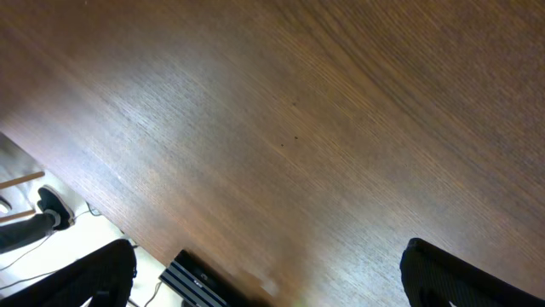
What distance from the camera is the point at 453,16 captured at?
19.8cm

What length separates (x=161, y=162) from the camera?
336 millimetres

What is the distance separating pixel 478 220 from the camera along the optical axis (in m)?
0.25

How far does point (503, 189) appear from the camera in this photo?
23.3 cm

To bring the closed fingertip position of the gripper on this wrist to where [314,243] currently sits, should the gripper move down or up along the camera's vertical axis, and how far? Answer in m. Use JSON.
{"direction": "down", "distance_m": 0.067}

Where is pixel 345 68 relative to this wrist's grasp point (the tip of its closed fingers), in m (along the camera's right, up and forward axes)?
(0.062, 0.106, 0.138)

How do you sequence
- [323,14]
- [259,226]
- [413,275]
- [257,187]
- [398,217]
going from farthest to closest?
[259,226], [257,187], [398,217], [323,14], [413,275]

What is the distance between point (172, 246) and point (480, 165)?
0.38 m

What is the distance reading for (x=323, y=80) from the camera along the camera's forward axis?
0.24m

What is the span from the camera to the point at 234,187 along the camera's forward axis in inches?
12.49

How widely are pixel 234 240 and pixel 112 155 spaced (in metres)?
0.19

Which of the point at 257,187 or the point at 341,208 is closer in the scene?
the point at 341,208

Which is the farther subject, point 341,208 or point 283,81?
point 341,208

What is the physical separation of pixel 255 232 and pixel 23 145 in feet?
1.22

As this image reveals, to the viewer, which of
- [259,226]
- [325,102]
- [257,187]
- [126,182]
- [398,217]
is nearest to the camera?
[325,102]

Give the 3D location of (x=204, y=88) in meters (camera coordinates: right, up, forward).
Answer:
(-0.070, 0.067, 0.280)

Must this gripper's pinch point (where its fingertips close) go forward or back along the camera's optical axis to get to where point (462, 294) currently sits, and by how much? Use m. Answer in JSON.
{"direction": "back", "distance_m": 0.028}

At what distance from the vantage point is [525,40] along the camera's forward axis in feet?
0.63

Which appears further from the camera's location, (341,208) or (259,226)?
(259,226)

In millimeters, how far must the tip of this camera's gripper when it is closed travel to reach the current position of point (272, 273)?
284

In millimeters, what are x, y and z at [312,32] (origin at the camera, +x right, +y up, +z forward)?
(33, 102, 231)

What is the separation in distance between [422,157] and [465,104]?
5.3cm

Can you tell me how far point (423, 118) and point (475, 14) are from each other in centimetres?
7.9

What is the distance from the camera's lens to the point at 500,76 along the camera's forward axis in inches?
8.00

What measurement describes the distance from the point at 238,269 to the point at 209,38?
28.4 cm

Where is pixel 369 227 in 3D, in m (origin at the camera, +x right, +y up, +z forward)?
(0.099, -0.075, 0.285)

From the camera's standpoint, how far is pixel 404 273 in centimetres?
9.5
